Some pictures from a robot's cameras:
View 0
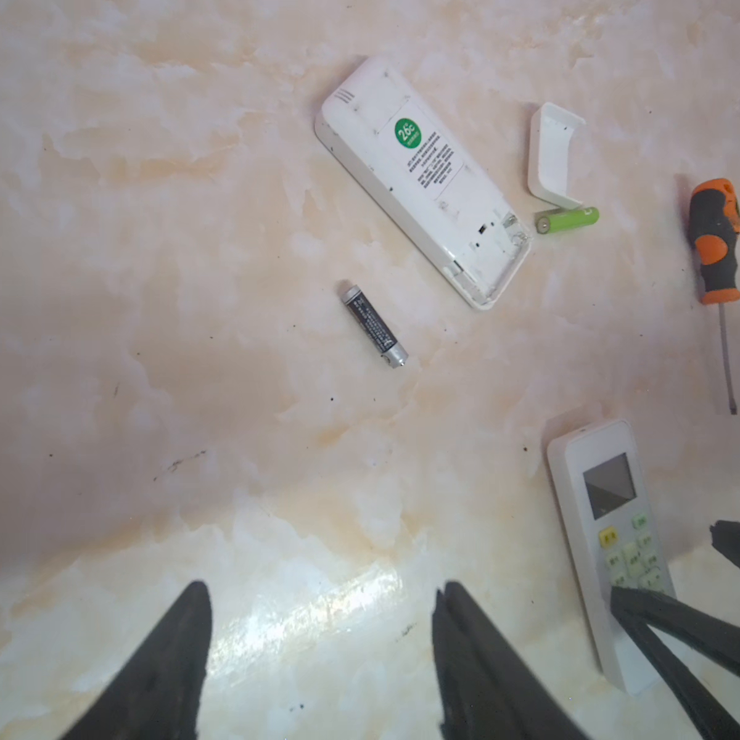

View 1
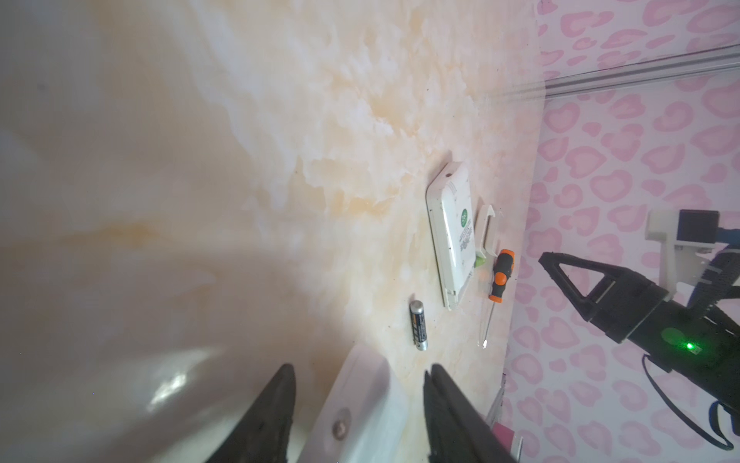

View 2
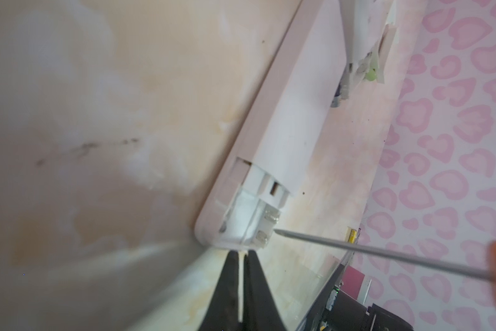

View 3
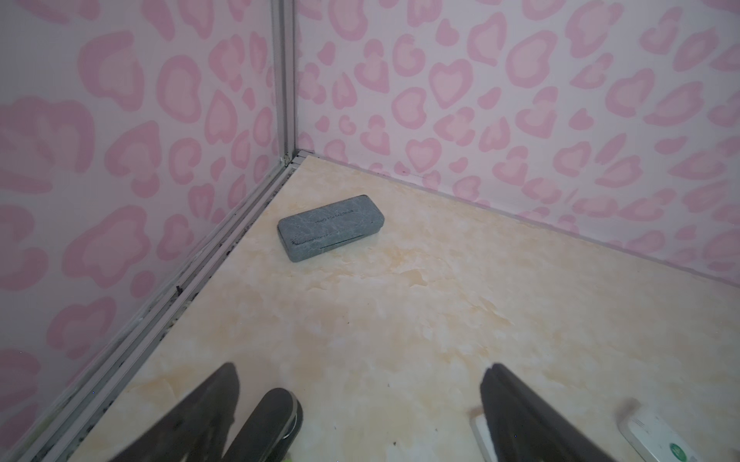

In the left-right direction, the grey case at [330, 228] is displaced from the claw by 1.6 inches to the left.
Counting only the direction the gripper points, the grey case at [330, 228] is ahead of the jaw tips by 11.2 inches.
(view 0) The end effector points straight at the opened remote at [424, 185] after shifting 2.1 inches to the right and 2.8 inches up.
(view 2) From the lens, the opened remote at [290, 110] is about 3.8 inches away.
